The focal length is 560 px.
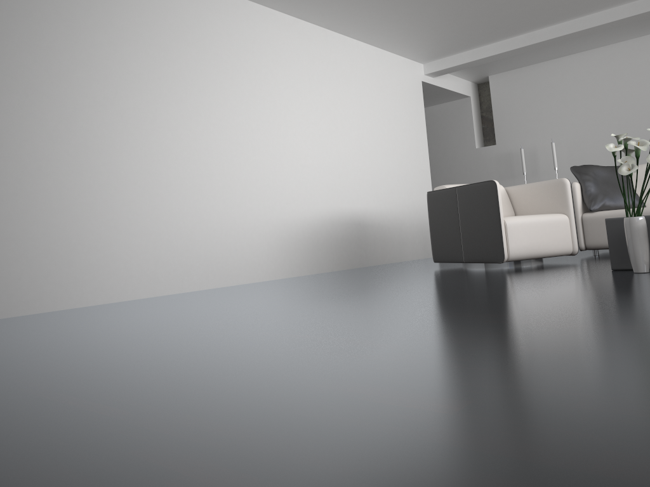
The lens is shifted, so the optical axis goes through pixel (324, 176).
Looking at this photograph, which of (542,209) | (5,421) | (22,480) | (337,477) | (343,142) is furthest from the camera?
(343,142)

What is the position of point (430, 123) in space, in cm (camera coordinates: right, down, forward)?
(165, -82, 873)

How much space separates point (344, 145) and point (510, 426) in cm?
501

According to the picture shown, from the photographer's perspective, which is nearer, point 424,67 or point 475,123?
point 424,67

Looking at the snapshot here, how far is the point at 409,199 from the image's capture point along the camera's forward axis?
6.65 meters

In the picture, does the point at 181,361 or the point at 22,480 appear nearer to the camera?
the point at 22,480

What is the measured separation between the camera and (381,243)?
6.09 m

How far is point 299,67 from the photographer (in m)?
5.45

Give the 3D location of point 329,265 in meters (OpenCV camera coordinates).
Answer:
(0.04, 0.86, 5.39)

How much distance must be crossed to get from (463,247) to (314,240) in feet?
4.82

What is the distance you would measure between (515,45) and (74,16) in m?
4.81

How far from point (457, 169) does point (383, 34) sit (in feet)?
9.88

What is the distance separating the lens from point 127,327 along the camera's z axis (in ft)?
7.88

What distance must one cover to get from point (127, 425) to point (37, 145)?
9.50ft

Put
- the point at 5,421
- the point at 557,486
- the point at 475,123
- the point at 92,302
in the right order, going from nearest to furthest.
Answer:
the point at 557,486
the point at 5,421
the point at 92,302
the point at 475,123

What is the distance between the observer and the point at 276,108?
16.8 ft

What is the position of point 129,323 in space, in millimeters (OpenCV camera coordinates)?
(-890, 669, 2548)

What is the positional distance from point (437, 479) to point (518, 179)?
7535 millimetres

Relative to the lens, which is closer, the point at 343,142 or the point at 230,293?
the point at 230,293

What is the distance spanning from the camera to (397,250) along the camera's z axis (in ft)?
20.7

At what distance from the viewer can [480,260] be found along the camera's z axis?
167 inches

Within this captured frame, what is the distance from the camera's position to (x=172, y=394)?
4.00ft

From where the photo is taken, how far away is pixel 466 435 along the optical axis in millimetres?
852
